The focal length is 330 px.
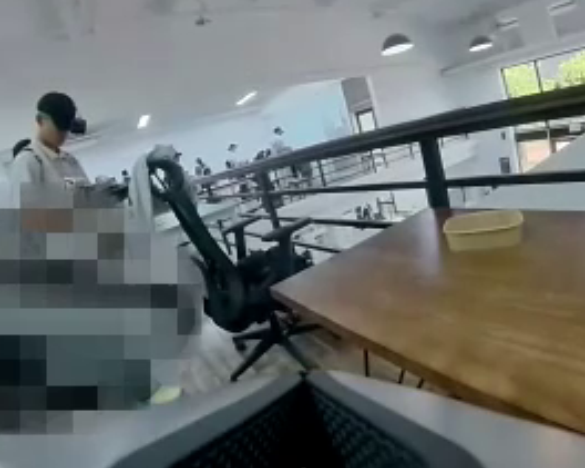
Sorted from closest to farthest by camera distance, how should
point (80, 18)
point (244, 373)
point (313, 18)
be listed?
point (244, 373) < point (80, 18) < point (313, 18)

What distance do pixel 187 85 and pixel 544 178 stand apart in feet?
18.401

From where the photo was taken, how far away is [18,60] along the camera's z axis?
13.015 ft

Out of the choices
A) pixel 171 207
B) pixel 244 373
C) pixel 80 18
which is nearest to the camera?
pixel 171 207

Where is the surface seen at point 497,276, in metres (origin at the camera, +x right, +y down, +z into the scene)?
(0.376, 0.082, 0.555)

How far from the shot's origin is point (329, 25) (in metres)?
5.690

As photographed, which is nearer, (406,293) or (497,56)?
(406,293)

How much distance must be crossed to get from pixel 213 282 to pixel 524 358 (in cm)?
142.1

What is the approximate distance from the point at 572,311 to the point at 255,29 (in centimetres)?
623.7

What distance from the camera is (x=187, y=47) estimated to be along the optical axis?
5.004 metres

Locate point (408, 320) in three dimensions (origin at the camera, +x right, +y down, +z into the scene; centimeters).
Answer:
(19.3, 14.7, 53.4)

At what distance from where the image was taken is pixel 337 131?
6404 millimetres

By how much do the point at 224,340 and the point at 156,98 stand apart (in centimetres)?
451.3

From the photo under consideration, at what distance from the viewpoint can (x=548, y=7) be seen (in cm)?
482.5

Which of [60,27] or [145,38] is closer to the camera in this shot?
[60,27]

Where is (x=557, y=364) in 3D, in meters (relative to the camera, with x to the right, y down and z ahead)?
(0.316, 0.164, 0.326)

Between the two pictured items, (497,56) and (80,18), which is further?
(497,56)

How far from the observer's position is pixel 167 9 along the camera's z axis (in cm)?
450.3

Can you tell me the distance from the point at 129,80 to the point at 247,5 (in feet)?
7.780

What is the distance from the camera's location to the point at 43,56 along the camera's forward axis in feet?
13.482

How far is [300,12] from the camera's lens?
5.432 metres

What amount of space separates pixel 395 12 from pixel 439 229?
7.100m

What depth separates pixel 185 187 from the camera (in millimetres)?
1470
